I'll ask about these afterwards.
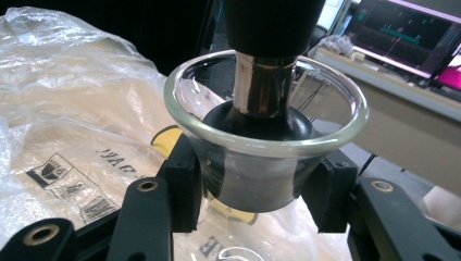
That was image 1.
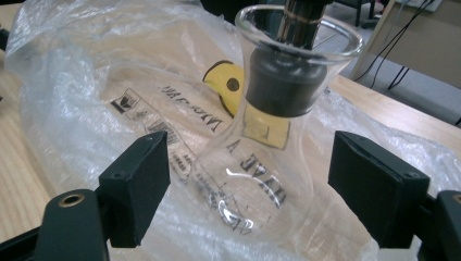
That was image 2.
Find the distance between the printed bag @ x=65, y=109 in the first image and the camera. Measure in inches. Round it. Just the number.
11
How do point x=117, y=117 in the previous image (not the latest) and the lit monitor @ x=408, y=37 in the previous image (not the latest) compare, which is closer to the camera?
point x=117, y=117 in the previous image (not the latest)
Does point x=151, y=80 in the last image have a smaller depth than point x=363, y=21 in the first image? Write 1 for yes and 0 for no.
1
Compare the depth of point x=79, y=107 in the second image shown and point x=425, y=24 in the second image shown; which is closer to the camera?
point x=79, y=107 in the second image shown
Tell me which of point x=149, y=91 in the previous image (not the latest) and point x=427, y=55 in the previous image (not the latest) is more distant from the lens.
point x=427, y=55 in the previous image (not the latest)
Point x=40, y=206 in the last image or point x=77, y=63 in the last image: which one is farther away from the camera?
point x=77, y=63 in the last image
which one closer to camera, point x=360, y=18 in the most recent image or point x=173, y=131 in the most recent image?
point x=173, y=131 in the most recent image
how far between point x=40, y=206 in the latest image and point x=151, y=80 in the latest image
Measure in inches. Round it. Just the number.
7
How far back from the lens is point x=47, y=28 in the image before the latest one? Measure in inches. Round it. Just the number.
9
